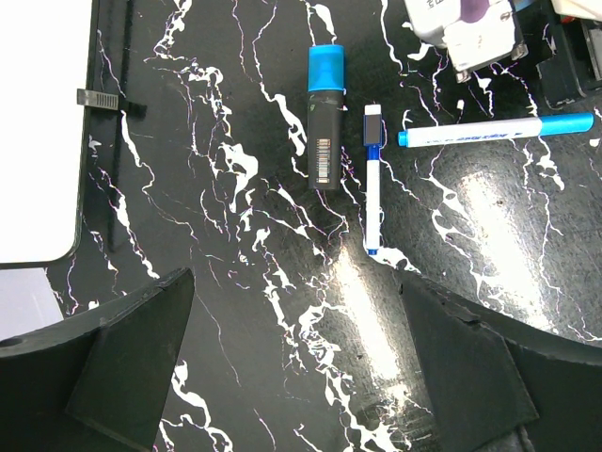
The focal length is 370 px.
Would you say the blue-capped marker at 326,58 is narrower than 1 centimetre?
A. No
B. Yes
A
Considering the location of the blue-capped marker at 326,58, what displacement along the camera's left/right, up/down and forward/back would the smaller blue-and-white marker at 372,122 need to reach it?
A. right by 3.4 centimetres / down by 4.7 centimetres / back by 0.0 centimetres
B. right by 3.4 centimetres / up by 4.7 centimetres / back by 0.0 centimetres
C. left by 3.4 centimetres / down by 4.7 centimetres / back by 0.0 centimetres
D. left by 3.4 centimetres / up by 4.7 centimetres / back by 0.0 centimetres
D
